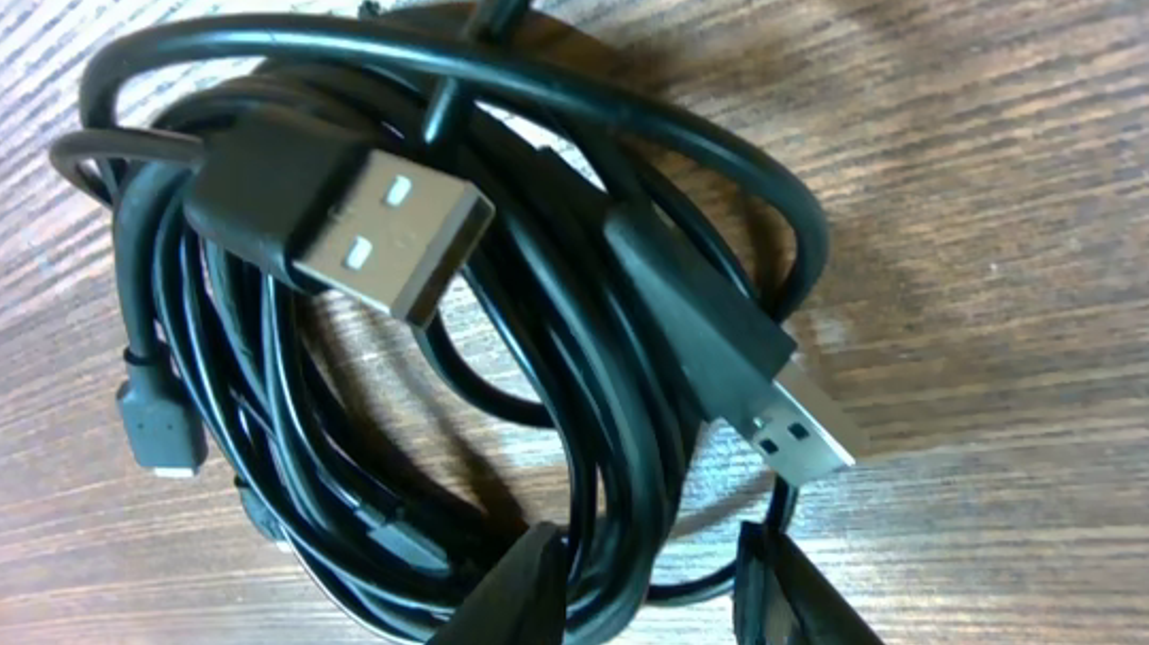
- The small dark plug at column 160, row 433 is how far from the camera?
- 13.0 cm.
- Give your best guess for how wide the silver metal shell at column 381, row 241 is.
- 1.3 cm.
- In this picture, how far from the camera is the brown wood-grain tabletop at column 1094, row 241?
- 7.6 cm.
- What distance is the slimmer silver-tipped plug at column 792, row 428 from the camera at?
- 7.8 cm.
